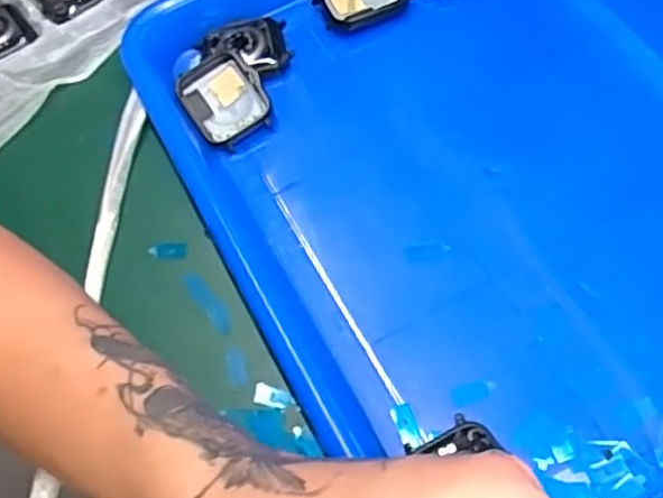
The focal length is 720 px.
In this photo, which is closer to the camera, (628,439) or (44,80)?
(628,439)

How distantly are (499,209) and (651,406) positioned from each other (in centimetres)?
10.3

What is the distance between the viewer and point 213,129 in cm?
35.6

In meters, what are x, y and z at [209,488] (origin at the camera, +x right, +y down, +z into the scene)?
(-0.033, 0.065, 0.198)

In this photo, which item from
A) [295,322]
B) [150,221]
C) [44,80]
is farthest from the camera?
[44,80]

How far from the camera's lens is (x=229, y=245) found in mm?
335

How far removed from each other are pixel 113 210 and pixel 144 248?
1.01 inches

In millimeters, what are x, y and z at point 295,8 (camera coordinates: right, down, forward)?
(-19, -131, 390)

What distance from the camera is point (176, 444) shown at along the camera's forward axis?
207 millimetres

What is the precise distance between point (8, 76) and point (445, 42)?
23.0 centimetres

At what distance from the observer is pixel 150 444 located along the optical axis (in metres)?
0.211

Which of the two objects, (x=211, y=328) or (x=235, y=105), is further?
(x=235, y=105)

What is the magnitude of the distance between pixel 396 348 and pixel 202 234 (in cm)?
10.8

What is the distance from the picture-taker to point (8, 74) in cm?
38.1

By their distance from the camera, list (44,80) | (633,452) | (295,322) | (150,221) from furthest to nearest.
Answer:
(44,80) → (150,221) → (295,322) → (633,452)

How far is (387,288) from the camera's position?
0.315 metres

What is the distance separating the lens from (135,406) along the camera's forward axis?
0.221 metres

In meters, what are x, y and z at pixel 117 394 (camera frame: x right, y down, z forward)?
(-0.067, 0.045, 0.226)

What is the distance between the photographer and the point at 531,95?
0.347 m

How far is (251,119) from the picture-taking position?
356 mm

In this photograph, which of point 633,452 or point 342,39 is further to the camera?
point 342,39

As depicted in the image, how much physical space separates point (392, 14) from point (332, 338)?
178 mm
